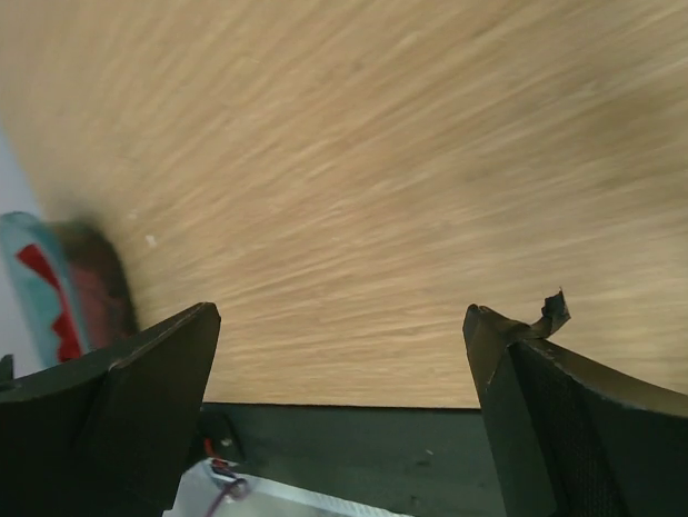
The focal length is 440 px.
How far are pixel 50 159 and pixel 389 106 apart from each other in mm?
601

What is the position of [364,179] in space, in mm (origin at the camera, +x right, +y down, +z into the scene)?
(14, -54, 300)

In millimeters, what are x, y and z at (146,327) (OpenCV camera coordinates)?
(-287, 100, 629)

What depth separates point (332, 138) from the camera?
0.998 feet

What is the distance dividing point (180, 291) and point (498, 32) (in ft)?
1.447

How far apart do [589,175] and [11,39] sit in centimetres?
72.5

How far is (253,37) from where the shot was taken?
31.9 centimetres

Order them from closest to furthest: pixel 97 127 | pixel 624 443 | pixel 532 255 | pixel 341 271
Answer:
pixel 624 443
pixel 532 255
pixel 341 271
pixel 97 127

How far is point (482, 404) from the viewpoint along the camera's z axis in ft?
0.433

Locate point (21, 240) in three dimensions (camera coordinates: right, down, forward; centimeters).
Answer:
(-47.2, -2.6, 63.4)

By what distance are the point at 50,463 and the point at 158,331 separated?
4.5cm

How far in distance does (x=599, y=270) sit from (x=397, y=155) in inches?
5.26

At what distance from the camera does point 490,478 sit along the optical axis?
315 mm

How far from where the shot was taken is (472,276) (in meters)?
0.272

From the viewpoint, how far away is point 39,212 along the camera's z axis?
78.6cm

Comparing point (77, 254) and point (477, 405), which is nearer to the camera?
point (477, 405)

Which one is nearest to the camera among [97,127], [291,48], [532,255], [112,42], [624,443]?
[624,443]

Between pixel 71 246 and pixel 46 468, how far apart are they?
0.580 m

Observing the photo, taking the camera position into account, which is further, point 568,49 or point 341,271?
point 341,271

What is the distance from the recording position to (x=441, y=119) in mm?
250

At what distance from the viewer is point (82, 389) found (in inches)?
2.94

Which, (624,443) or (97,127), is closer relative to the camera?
(624,443)

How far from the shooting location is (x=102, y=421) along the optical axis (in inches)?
3.18
